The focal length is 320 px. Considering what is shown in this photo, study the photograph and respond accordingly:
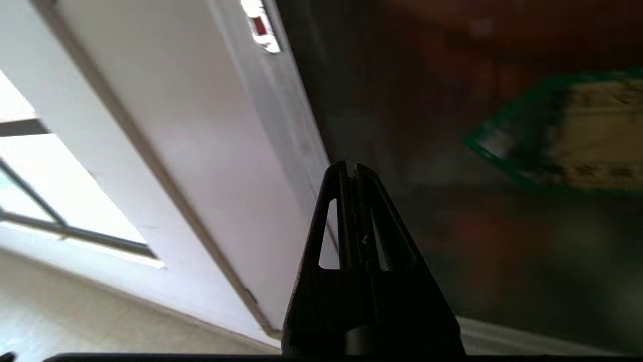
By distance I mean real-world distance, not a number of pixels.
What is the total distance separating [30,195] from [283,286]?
1784 millimetres

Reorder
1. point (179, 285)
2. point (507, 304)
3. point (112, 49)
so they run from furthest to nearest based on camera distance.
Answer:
point (179, 285)
point (112, 49)
point (507, 304)

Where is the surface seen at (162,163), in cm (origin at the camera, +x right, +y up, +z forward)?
(-45.4, 5.0, 93.3)

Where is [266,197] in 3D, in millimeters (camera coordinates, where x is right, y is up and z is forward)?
(-138, -42, 829)

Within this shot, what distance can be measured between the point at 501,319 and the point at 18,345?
2.794 m

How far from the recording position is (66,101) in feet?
2.920

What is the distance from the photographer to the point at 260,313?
136.4 cm

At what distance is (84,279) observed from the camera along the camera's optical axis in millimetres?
2379

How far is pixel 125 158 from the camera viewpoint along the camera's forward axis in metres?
0.948

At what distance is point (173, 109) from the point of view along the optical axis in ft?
2.494

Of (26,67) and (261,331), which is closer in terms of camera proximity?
(26,67)

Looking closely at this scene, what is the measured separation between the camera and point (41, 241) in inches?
87.14

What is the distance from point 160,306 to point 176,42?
1.746 metres

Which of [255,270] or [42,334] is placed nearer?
[255,270]

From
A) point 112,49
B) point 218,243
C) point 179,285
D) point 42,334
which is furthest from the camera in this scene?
point 42,334

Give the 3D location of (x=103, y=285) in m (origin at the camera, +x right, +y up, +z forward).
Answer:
(-1.502, -0.721, 2.243)

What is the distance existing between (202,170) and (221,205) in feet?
0.419

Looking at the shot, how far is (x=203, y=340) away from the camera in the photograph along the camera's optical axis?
1705mm

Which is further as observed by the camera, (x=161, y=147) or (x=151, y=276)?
(x=151, y=276)

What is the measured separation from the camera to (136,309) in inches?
79.46

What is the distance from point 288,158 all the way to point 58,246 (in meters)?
2.408

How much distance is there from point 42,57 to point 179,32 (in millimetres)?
461

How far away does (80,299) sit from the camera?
2.232m
